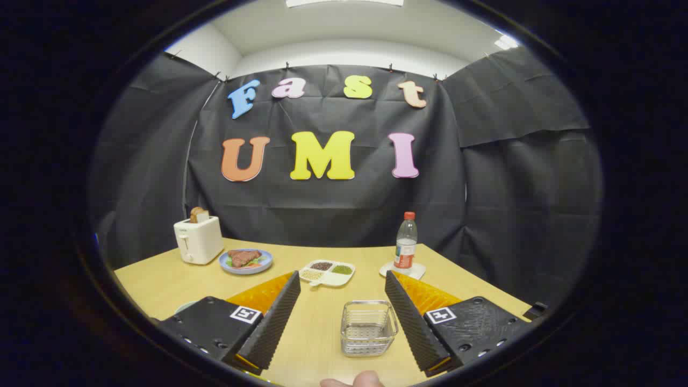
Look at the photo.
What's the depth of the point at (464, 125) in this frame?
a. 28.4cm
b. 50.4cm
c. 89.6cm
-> c. 89.6cm
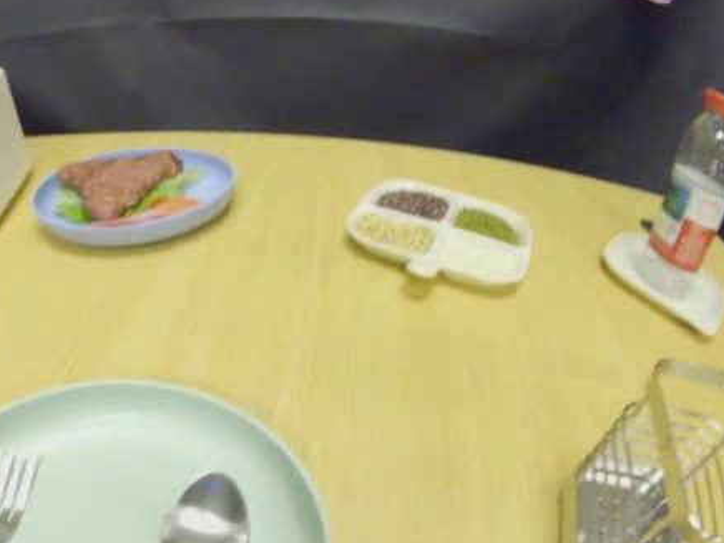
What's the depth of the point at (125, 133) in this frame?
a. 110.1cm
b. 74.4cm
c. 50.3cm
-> b. 74.4cm
